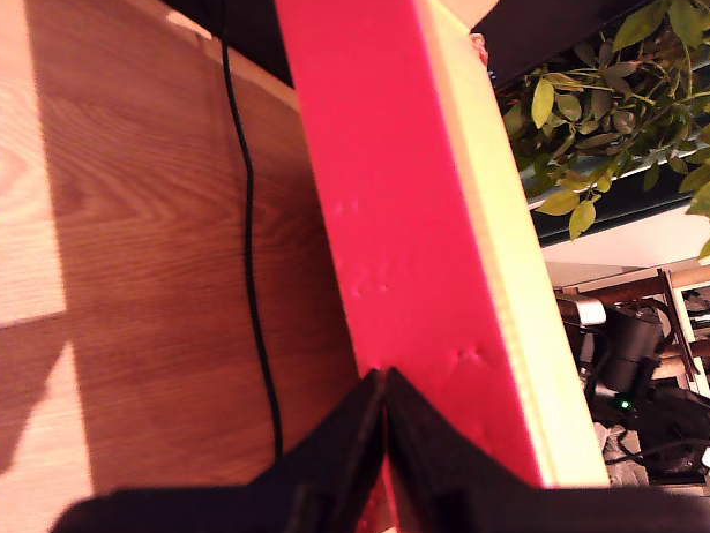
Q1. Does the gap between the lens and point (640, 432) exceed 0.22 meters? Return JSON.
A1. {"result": true}

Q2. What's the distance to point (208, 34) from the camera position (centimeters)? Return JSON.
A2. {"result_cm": 41.0}

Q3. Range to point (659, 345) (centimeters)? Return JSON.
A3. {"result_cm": 50.0}

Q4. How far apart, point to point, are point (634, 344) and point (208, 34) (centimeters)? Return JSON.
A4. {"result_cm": 46.5}

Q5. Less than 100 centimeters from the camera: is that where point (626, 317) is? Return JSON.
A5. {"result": true}

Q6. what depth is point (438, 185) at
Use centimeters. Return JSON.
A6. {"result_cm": 12.9}

